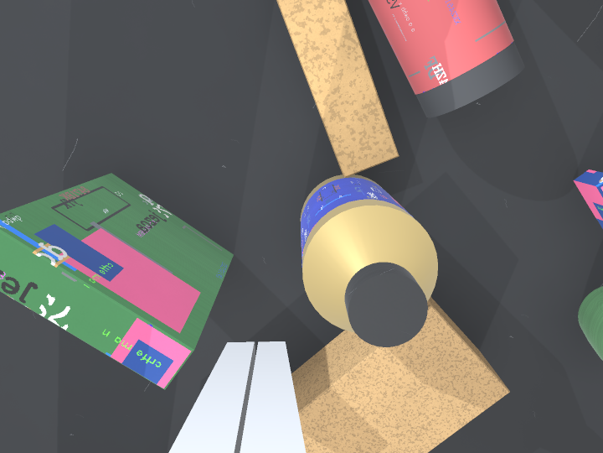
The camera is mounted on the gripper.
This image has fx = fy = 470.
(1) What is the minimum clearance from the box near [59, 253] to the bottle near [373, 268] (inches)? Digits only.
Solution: 1.9
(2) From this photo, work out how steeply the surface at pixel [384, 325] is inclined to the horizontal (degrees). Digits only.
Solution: 0
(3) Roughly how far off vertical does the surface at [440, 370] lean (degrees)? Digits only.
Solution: 90
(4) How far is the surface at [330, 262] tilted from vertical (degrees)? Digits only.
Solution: 33
